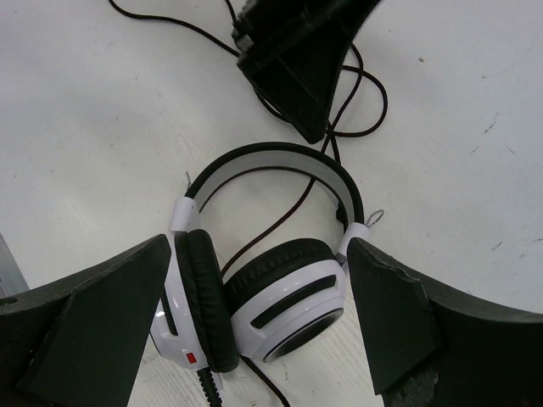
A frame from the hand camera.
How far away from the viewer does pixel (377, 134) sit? 0.35 m
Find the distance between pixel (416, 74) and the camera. 0.38 m
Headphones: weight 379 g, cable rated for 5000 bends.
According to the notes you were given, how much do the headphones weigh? The headphones weigh 379 g.
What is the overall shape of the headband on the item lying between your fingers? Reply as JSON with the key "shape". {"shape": "arch"}
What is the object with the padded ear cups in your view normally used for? It is normally used for listening to audio, such as music or game sound.
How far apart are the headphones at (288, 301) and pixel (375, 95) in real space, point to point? 0.27 m
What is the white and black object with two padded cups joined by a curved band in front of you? A pair of headphones
